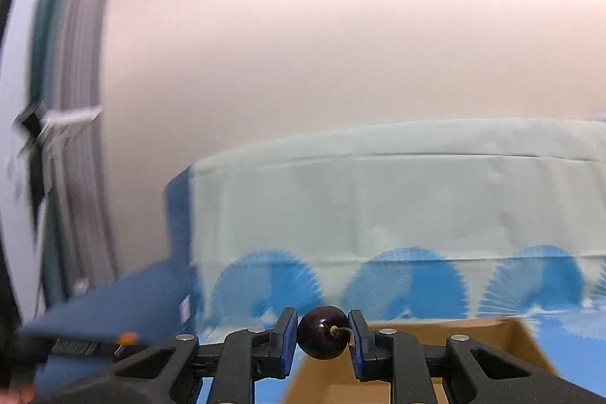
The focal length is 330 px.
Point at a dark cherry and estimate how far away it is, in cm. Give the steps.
Position in the image: (322, 332)
Opposite edges: (323, 306), (323, 360)
Size in pixels = 360 - 306 = 54 px
Actual size ≈ 2.2 cm
Depth = focal length * actual size / size in pixels = 330 * 2.2 / 54 = 13.4 cm
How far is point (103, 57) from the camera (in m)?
0.88
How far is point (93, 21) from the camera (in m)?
0.80
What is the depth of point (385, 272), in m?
0.67
